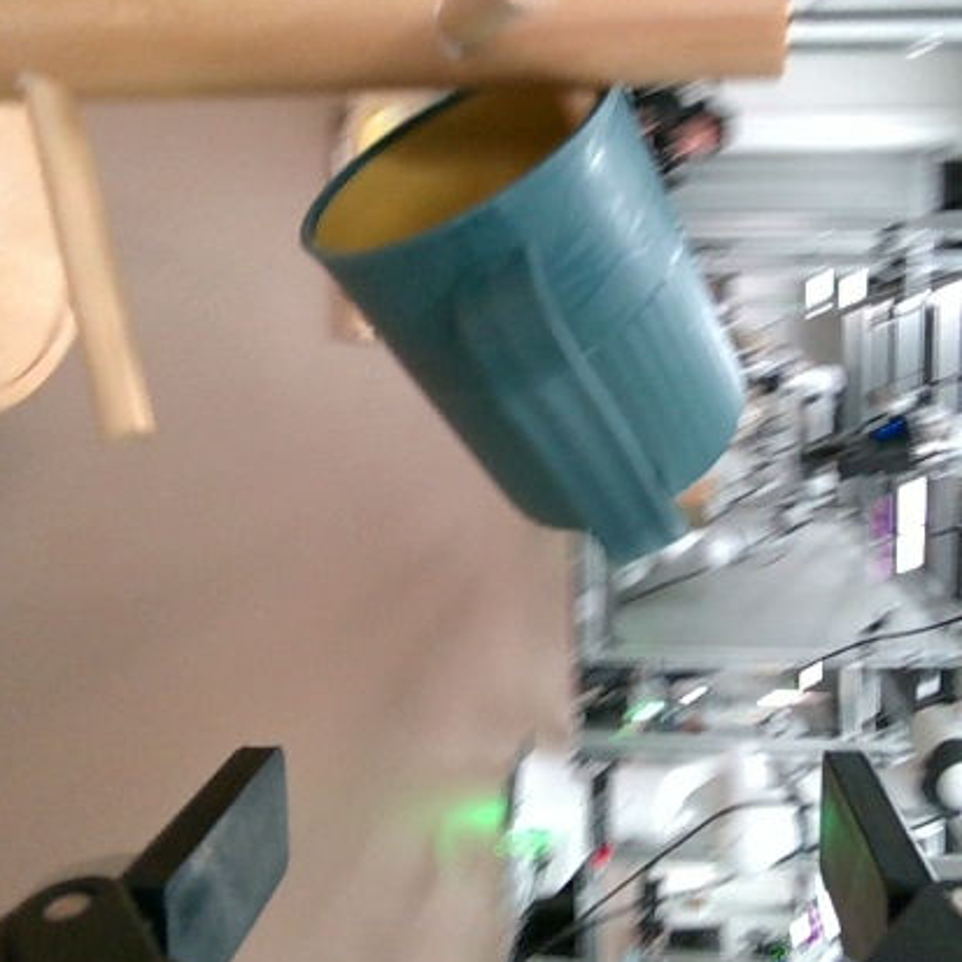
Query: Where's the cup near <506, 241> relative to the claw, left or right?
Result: left
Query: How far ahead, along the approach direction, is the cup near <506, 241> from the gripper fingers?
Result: roughly 1.0 inches
